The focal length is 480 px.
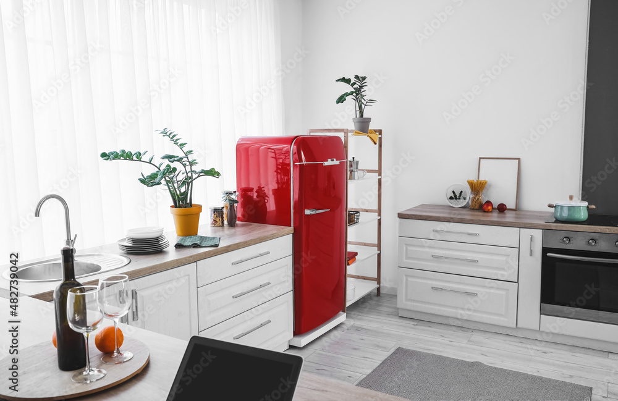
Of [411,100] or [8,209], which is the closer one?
[8,209]

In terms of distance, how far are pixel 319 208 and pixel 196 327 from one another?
1.16 meters

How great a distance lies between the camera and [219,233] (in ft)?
9.37

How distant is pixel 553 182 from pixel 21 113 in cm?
347

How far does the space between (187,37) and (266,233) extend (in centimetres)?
144

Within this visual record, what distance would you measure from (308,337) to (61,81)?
2.10 metres

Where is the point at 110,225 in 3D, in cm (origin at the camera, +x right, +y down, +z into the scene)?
(-113, 14, 273)

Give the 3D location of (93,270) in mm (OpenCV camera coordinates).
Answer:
(-955, 312, 2111)

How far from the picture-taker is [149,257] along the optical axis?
2248mm

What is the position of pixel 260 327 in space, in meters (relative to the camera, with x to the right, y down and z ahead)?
(-0.29, 0.75, 2.82)

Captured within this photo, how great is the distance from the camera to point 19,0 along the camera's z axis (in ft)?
7.27

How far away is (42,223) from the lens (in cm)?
239

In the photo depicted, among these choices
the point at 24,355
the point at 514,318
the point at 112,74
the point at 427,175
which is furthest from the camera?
the point at 427,175

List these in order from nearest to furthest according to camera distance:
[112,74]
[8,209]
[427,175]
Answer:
1. [8,209]
2. [112,74]
3. [427,175]

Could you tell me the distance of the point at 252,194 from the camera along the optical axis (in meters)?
3.19

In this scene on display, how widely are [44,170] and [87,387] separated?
176 centimetres

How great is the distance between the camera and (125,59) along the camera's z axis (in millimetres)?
2734

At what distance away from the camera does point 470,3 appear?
147 inches

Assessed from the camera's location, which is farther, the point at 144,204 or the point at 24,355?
the point at 144,204

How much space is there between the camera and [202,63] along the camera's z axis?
130 inches

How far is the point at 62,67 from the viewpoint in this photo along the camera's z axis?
94.9 inches

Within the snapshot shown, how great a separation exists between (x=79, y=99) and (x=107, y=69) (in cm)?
25

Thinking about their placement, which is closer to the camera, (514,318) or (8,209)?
(8,209)
